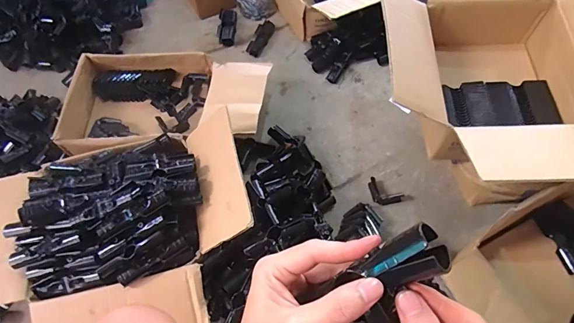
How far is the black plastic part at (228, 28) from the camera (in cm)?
115.8
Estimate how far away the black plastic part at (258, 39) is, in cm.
113.7
